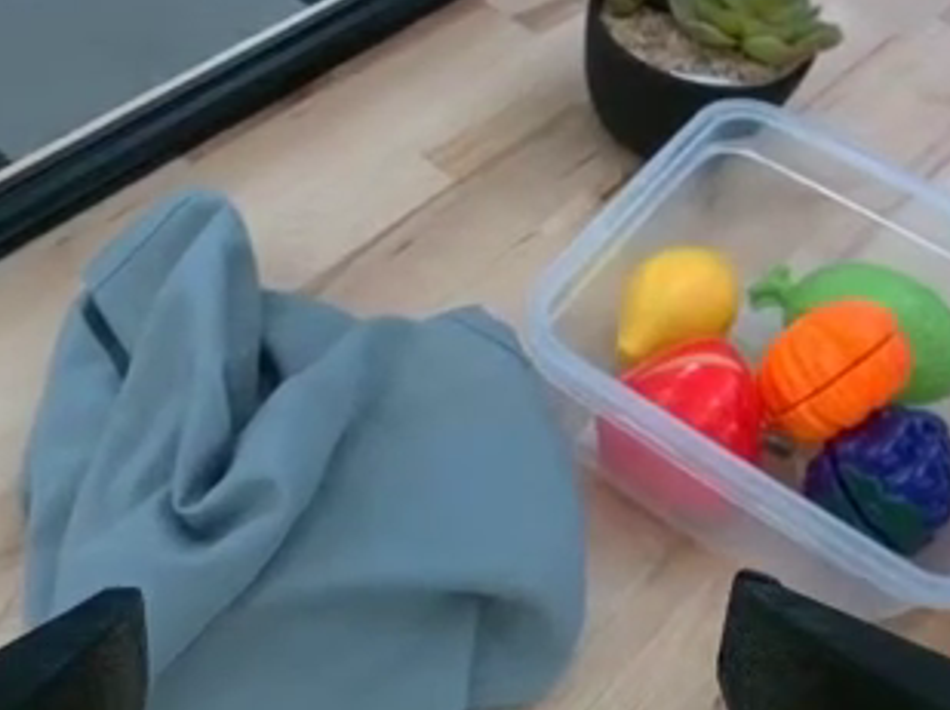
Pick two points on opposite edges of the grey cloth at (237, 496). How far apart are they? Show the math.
Actual size: about 18.3 cm
Endpoints: (25, 489), (578, 508)
Size in the image = sqrt((578 - 25)^2 + (508 - 489)^2) = 553 px
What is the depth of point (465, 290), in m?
0.425
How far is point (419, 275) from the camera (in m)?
0.428
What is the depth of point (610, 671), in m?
0.337
